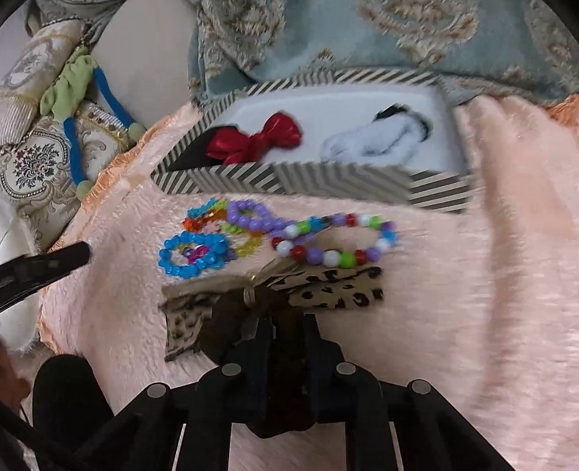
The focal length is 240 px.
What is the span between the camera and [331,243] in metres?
0.164

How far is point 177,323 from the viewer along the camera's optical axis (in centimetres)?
14.5

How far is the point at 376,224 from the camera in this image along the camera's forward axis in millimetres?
160

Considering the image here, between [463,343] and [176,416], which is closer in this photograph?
[176,416]

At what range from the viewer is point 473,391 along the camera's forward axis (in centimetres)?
7.5

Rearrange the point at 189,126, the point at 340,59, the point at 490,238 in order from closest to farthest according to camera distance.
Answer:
the point at 490,238 < the point at 340,59 < the point at 189,126

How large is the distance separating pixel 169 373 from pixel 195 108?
0.499m

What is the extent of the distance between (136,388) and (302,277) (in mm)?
153

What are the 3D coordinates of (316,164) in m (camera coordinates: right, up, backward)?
(0.019, 0.050, -0.167)

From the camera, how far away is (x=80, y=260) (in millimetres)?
130

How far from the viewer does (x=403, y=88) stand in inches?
10.57

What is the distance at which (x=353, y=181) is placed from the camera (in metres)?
0.167

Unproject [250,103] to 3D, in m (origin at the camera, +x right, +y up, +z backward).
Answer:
(-0.066, 0.235, -0.382)

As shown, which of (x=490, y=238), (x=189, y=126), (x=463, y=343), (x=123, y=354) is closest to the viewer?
(x=463, y=343)

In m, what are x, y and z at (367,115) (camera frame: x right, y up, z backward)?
(0.093, 0.145, -0.258)

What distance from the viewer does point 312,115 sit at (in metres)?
0.292

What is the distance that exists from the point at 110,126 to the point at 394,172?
873mm

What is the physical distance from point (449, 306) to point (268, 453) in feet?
0.415

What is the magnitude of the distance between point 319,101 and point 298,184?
201 millimetres

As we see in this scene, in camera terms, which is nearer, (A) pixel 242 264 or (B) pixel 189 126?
(A) pixel 242 264

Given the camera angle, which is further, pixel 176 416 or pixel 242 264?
pixel 242 264

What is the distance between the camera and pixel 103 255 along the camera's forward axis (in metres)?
0.235

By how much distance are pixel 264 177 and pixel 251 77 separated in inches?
13.73
